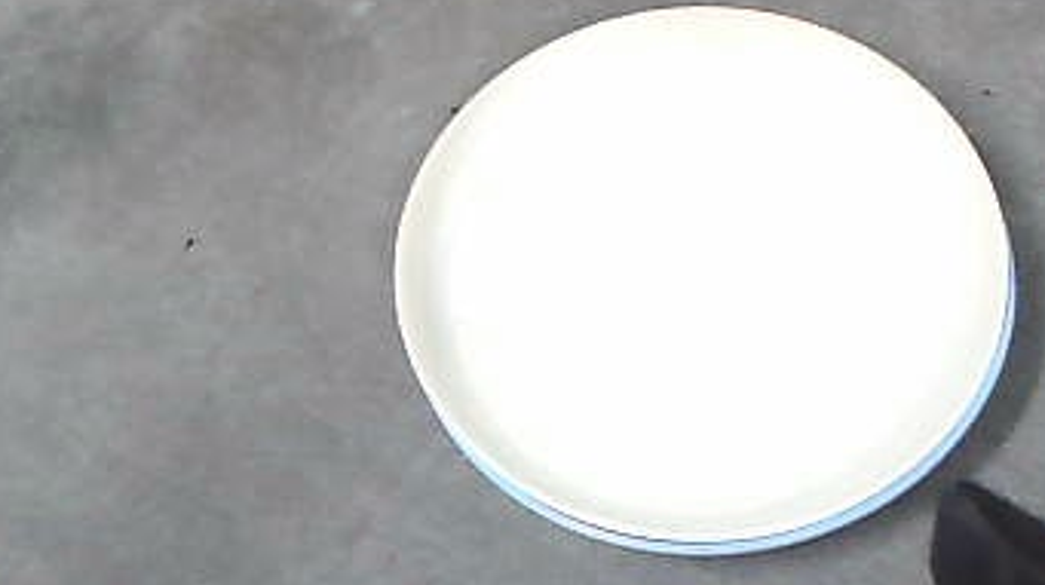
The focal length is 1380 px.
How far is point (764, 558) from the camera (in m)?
0.434
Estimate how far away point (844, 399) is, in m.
0.451
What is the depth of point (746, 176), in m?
0.506
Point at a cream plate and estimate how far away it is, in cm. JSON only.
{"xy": [703, 277], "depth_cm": 48.8}
